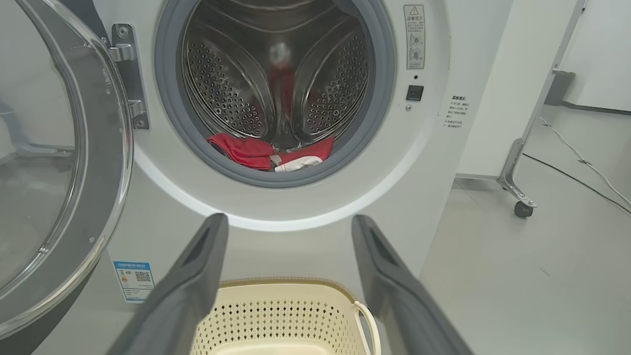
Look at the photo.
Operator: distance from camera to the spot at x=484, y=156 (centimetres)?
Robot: approx. 120 cm
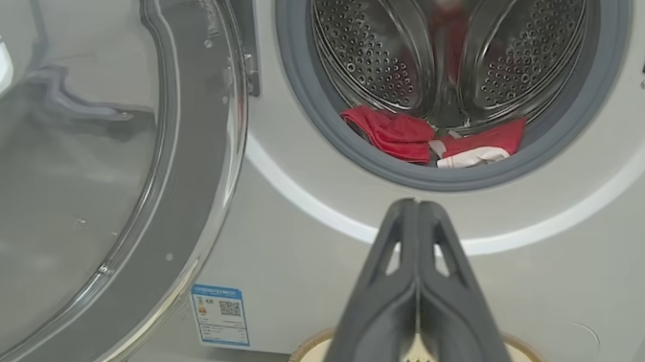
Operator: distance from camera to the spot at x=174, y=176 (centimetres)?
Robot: approx. 36 cm
